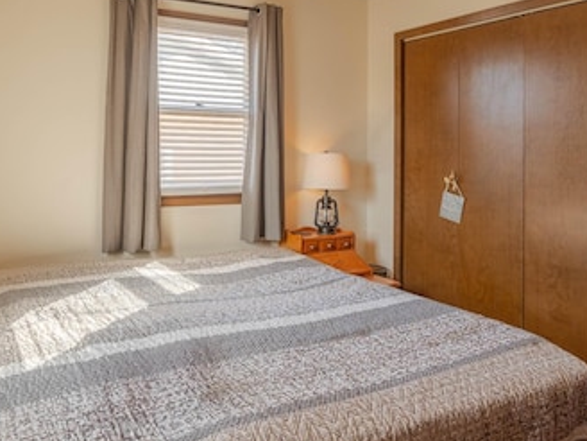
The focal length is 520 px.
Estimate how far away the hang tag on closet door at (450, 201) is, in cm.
343.8
